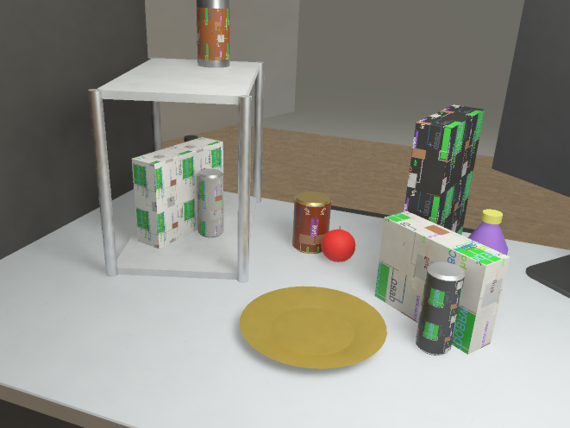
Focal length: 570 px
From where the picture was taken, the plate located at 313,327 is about 893 mm away.
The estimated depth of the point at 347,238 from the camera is 1089 mm.
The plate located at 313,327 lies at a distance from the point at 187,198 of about 408 mm.
